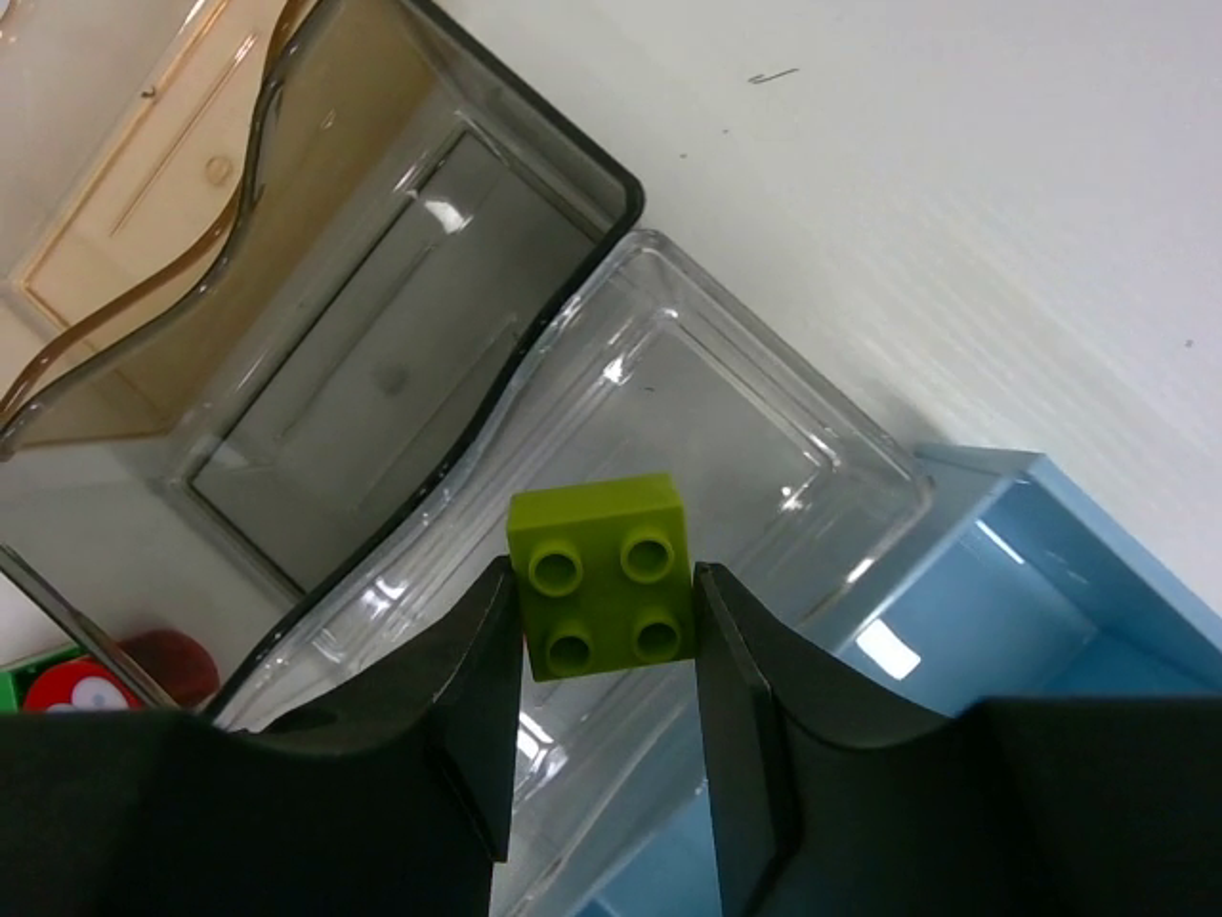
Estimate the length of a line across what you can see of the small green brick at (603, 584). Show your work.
Real span ≈ 3.6 cm
Edge pixels: (590, 483), (615, 669)
Span in the image = √((615 - 590)² + (669 - 483)²) = 188 px
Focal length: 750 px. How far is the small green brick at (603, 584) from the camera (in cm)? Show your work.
Distance from the camera = focal length · real span / span in the image = 750 · 3.6 / 188 = 14.4 cm
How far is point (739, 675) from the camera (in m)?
0.091
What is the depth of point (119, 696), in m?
0.207
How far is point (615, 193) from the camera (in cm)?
15.5
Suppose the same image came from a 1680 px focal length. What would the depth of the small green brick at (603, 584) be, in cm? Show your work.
Distance from the camera = focal length · real span / span in the image = 1680 · 3.6 / 188 = 32.2 cm
